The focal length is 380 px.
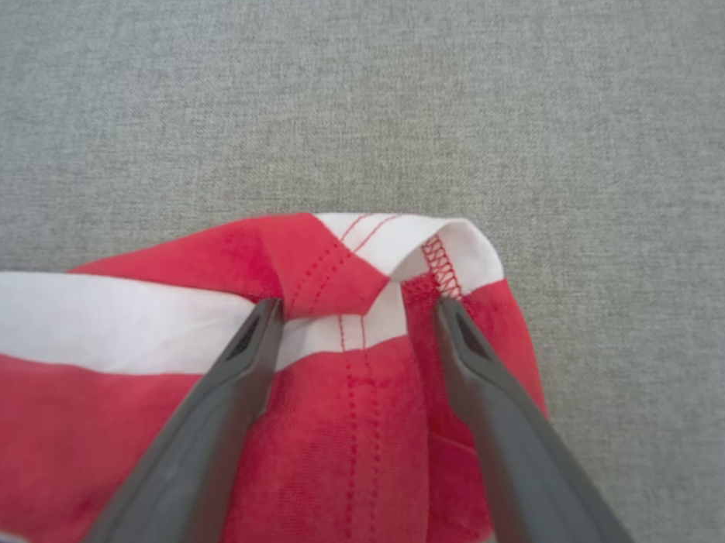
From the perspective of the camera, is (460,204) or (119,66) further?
(119,66)

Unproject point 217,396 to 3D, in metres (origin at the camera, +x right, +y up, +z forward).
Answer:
(-0.028, -0.024, 0.074)

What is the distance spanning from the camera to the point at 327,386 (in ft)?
0.298

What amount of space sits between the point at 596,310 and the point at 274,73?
0.121 m

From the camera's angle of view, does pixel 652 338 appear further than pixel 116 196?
No

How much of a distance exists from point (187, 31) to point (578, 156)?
0.447 ft

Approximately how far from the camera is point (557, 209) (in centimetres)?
10.5

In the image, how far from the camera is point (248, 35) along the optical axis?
12.8cm

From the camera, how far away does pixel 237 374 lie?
0.080 metres

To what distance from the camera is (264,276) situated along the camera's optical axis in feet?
0.332

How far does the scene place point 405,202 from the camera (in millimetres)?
110

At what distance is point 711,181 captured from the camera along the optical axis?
0.337 feet

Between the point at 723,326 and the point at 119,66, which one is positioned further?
the point at 119,66

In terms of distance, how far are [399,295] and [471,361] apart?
2.6cm

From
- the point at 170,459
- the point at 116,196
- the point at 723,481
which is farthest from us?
the point at 116,196

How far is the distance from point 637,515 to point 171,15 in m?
0.212

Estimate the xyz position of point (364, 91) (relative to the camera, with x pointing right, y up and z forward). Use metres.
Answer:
(0.001, 0.057, 0.118)

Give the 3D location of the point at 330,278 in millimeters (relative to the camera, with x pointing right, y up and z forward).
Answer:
(-8, -2, 95)

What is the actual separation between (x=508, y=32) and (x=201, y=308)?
0.125m

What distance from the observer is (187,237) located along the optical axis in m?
0.108

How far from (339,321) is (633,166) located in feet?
0.309

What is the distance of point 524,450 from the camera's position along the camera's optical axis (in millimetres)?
63

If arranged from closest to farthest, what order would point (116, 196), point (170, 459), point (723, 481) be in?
point (170, 459) → point (723, 481) → point (116, 196)
